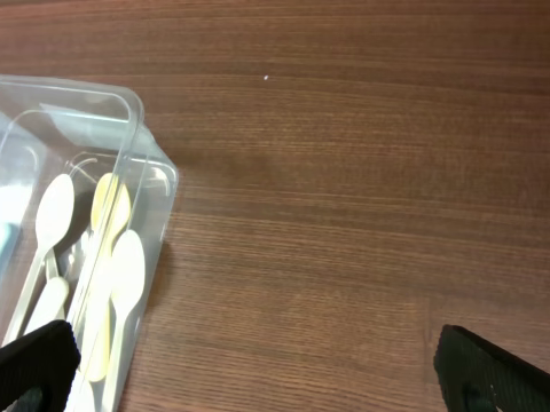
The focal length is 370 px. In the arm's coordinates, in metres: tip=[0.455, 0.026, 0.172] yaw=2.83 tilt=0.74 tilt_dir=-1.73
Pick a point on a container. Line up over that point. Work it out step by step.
Container: at (23, 129)
Where the gripper would land: (290, 326)
Gap right in the image ≈ -0.203 m
Gap up in the image ≈ 0.146 m
Image right, in the arm's axes = (cos(yaw), sin(yaw)) = (cos(2.83), sin(2.83)) = (-0.952, 0.307)
Image up, in the arm's axes = (-sin(yaw), cos(yaw)) = (-0.307, -0.952)
Move = gap right × image right + gap up × image up = -0.203 × (-0.952, 0.307) + 0.146 × (-0.307, -0.952) = (0.148, -0.201) m
Target = tip + move = (0.455, 0.026) + (0.148, -0.201) = (0.603, -0.175) m
Distance to move = √(0.148² + (-0.201)²) = 0.250 m
Lined up before moving (within 0.02 m)? 0.250 ≥ 0.02, so no
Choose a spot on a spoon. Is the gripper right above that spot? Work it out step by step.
Spoon: at (54, 216)
Where the gripper would land: (290, 326)
Gap right in the image ≈ -0.191 m
Gap up in the image ≈ 0.084 m
Image right, in the arm's axes = (cos(yaw), sin(yaw)) = (cos(2.83), sin(2.83)) = (-0.952, 0.307)
Image up, in the arm's axes = (-sin(yaw), cos(yaw)) = (-0.307, -0.952)
Move = gap right × image right + gap up × image up = -0.191 × (-0.952, 0.307) + 0.084 × (-0.307, -0.952) = (0.156, -0.139) m
Target = tip + move = (0.455, 0.026) + (0.156, -0.139) = (0.611, -0.113) m
Distance to move = √(0.156² + (-0.139)²) = 0.209 m
Lined up (within 0.02 m)? 0.209 ≥ 0.02, so no
